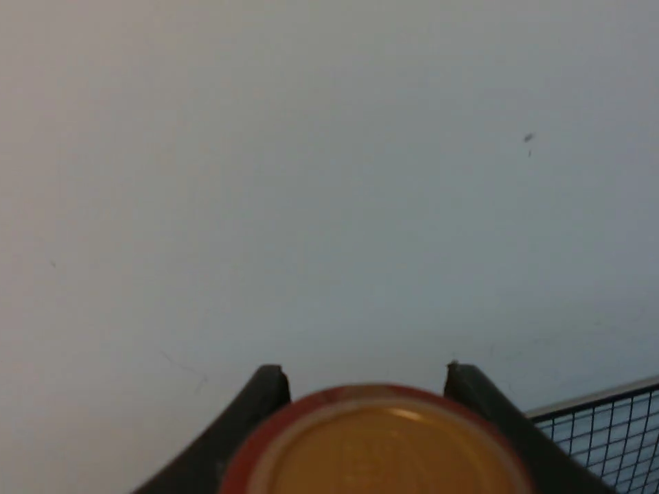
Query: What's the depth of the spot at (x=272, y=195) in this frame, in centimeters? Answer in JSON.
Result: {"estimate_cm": 24.2}
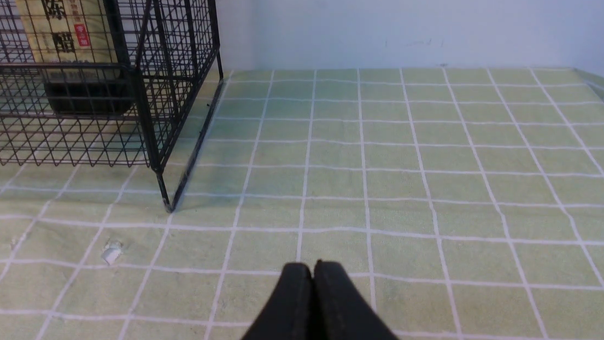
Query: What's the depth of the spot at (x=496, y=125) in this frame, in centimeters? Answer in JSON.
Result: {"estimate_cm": 48.3}
